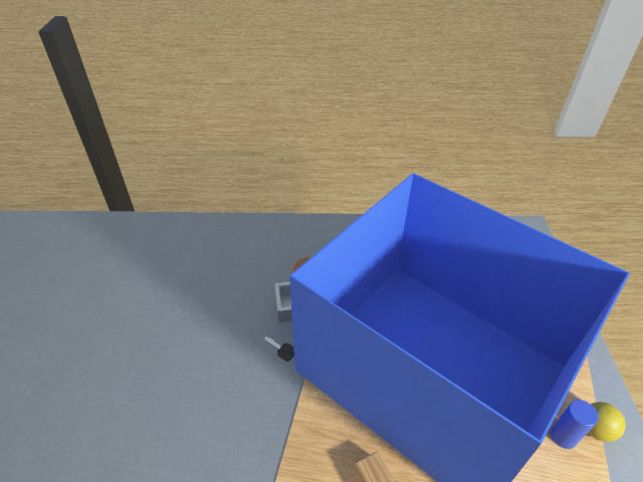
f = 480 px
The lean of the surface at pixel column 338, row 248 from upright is 0 deg.
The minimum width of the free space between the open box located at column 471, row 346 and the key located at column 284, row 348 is 0.015m.
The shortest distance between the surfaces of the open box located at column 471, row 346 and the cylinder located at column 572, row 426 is 0.017m.
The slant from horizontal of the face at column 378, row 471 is 0 deg.
